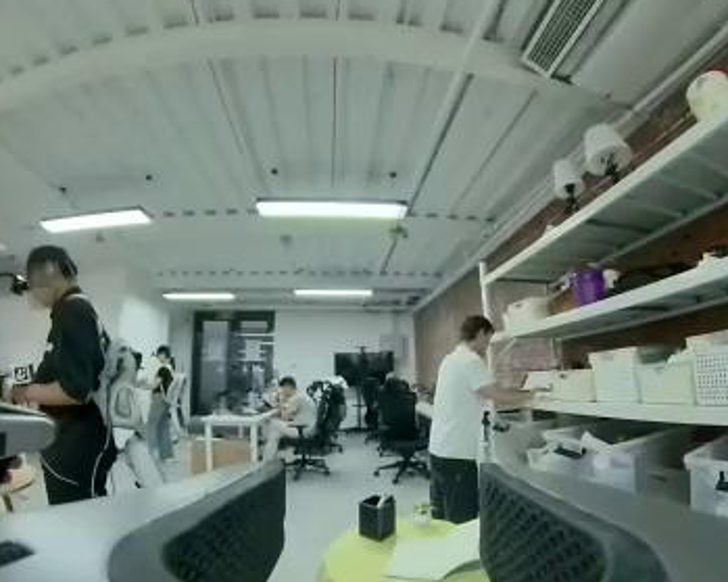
(1) Roughly how far is the spot at pixel [178, 284] from the spot at pixel [532, 280] in the actual scene?
Solution: 5.29 meters
(2) Depth to the spot at pixel [631, 361], please.
Solution: 0.93 meters
(3) Between the spot at pixel [178, 284] and the spot at pixel [261, 103], what's closest to the camera?
Solution: the spot at pixel [261, 103]
(4) Next, the distance between the spot at pixel [631, 361] and the spot at pixel [163, 165].
Solution: 3.27 meters
